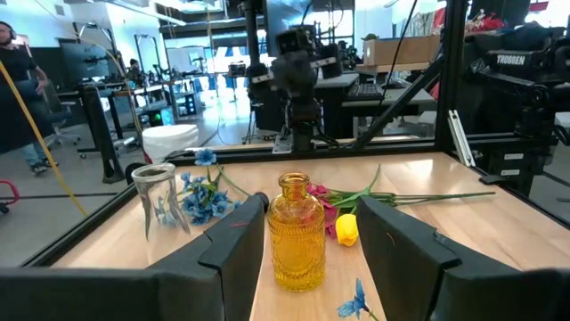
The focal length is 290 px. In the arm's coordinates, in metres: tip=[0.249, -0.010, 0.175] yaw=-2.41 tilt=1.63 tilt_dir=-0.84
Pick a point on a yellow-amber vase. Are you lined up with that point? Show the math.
Yellow-amber vase: at (297, 236)
Where the gripper would land if lowered straight down: below the picture
Offset right in the picture ≈ -0.009 m
Offset up in the picture ≈ 0.174 m
Picture right, in the arm's axes = (cos(yaw), sin(yaw)) = (cos(-2.41), sin(-2.41)) = (-0.744, -0.668)
Picture up, in the arm's axes = (-sin(yaw), cos(yaw)) = (0.668, -0.744)
Move = offset right · picture right + offset up · picture up = -0.009 · (-0.744, -0.668) + 0.174 · (0.668, -0.744) = (0.123, -0.123) m
Goal = tip + move = (0.249, -0.010) + (0.123, -0.123) = (0.372, -0.133) m
Distance to move = √(0.123² + (-0.123)²) = 0.174 m
Lined up (within 0.02 m)? 0.174 ≥ 0.02, so no
